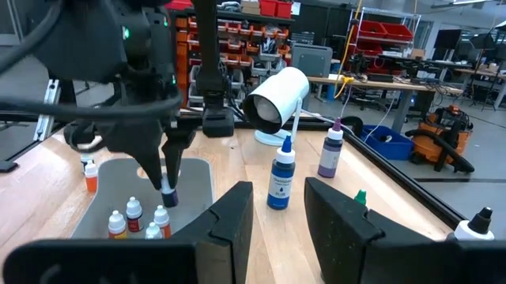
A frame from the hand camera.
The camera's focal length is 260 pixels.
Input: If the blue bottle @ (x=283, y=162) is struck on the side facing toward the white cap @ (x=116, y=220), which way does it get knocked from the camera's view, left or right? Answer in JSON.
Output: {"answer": "right"}
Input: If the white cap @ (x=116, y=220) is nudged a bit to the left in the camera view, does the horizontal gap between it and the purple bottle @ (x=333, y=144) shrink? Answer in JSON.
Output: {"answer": "no"}
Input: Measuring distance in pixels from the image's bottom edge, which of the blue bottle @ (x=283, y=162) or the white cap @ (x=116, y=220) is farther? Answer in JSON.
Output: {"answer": "the blue bottle"}
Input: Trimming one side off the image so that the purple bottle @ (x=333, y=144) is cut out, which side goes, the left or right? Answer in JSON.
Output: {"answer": "right"}
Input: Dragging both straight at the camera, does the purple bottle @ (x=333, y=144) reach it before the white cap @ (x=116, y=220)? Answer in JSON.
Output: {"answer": "no"}
